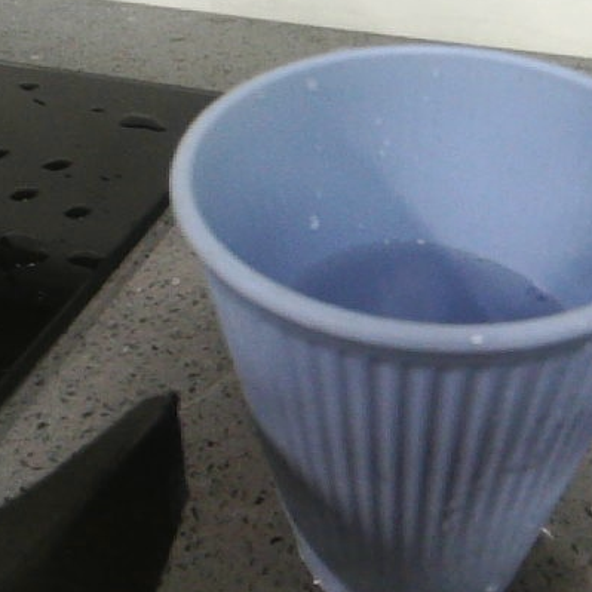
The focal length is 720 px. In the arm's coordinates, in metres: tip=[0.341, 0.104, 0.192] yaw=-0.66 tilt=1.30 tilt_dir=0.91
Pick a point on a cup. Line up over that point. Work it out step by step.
Cup: pixel (445, 236)
Spot straight below the gripper: (406, 567)
Offset right in the image ≈ 0.009 m
Offset up in the image ≈ 0.052 m
Image right, in the arm's axes = (cos(yaw), sin(yaw)) = (cos(-0.66), sin(-0.66)) = (0.790, -0.613)
Image up, in the arm's axes = (-sin(yaw), cos(yaw)) = (0.613, 0.790)
Move = offset right × image right + offset up × image up = 0.009 × (0.790, -0.613) + 0.052 × (0.613, 0.790) = (0.039, 0.036) m
Goal = tip + move = (0.341, 0.104) + (0.039, 0.036) = (0.380, 0.140) m
Length of the move = √(0.039² + 0.036²) = 0.053 m
Already lined up (within 0.02 m)? 0.053 ≥ 0.02, so no
